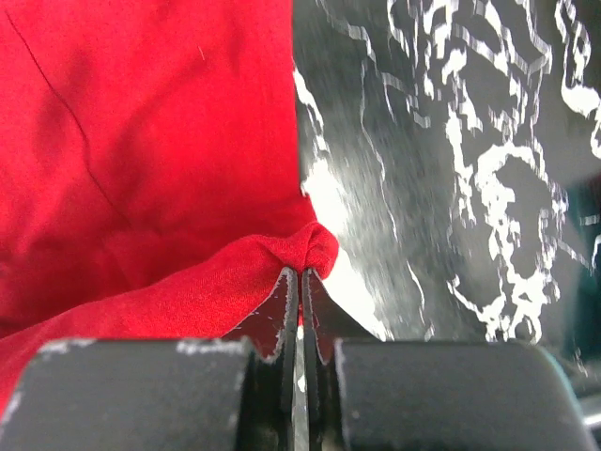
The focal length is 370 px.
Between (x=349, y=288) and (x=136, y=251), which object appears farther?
(x=349, y=288)

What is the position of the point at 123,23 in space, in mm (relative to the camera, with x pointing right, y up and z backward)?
(-116, 133, -234)

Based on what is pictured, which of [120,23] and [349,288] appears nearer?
[120,23]

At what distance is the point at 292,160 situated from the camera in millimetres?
267

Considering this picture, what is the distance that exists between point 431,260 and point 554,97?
0.153 metres

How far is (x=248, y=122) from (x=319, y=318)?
0.193 m

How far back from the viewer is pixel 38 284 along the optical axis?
260mm

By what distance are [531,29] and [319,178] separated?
0.617 ft

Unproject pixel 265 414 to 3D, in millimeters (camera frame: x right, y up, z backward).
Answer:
(-6, -27, -54)

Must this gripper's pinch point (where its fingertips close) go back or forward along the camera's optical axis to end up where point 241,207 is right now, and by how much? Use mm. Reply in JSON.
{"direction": "forward", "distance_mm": 116}

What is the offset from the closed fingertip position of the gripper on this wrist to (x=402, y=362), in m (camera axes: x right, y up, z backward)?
(0.011, 0.008, 0.116)

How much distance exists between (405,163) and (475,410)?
26.4 centimetres

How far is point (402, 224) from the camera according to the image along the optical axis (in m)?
0.288

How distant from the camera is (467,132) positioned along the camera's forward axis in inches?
10.88

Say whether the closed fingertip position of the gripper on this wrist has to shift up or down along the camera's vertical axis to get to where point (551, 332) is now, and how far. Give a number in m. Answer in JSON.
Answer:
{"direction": "down", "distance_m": 0.069}

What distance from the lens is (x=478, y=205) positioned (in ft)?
0.943

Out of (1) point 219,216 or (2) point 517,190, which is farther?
(2) point 517,190

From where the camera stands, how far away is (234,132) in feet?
0.836

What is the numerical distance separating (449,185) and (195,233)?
194 millimetres

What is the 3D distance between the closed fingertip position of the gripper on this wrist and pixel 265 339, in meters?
0.071

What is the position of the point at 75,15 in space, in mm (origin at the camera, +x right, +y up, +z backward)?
(-145, 136, -231)

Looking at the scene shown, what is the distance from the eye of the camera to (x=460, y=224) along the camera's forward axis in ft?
0.951

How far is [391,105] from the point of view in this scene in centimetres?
27.0

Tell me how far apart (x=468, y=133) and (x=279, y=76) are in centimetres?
14.7

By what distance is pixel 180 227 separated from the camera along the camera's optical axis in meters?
0.263
